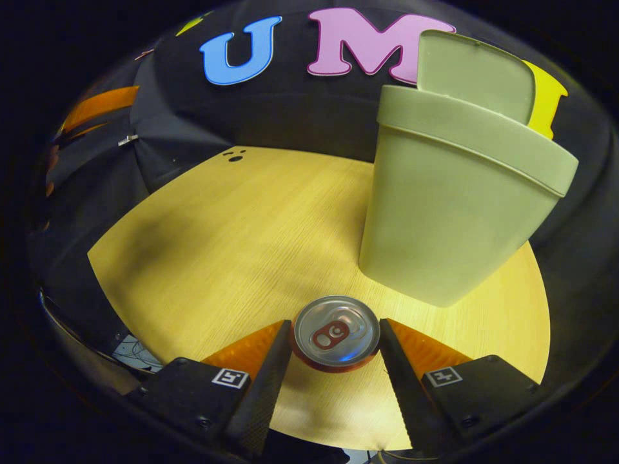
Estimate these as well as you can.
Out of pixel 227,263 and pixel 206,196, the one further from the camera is pixel 206,196.
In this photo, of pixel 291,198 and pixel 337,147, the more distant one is pixel 337,147.
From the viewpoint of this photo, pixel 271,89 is 465 millimetres away.
